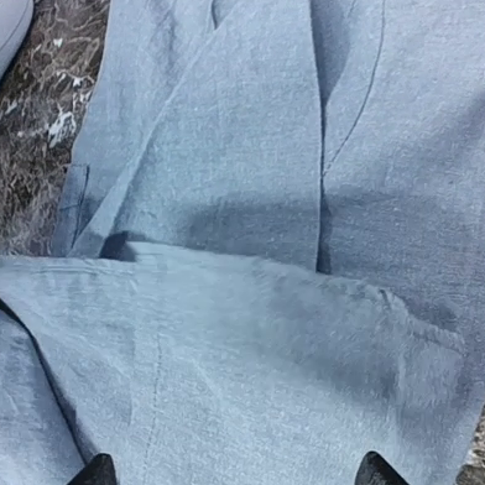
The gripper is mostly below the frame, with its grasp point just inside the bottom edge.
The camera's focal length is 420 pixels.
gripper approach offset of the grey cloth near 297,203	9 cm.
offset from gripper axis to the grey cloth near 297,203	2 cm to the right, 4 cm up.
